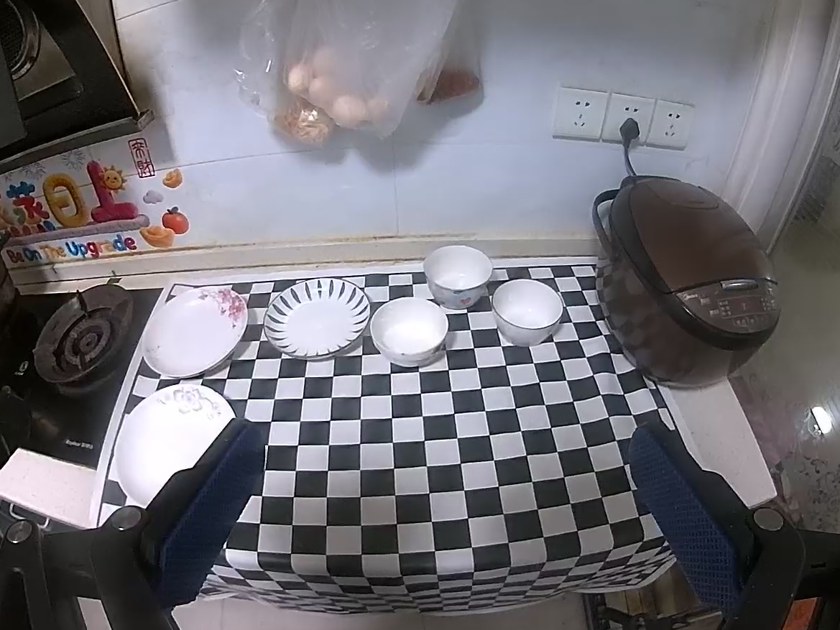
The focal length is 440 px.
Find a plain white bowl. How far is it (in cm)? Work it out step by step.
Location: (527, 309)
Endpoints: (496, 319), (562, 302)
Apparent size = sqrt((562 - 496)^2 + (319 - 302)^2) = 68 px
Physical size ≈ 11.1 cm
Depth = focal length * physical size / apparent size = 440 * 11.1 / 68 = 71.8 cm
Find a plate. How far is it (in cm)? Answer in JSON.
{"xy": [315, 318], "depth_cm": 74.3}
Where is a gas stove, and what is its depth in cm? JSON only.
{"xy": [88, 328], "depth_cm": 66.1}
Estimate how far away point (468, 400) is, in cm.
63.3
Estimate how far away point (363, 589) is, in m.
0.487
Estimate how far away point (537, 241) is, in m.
0.856
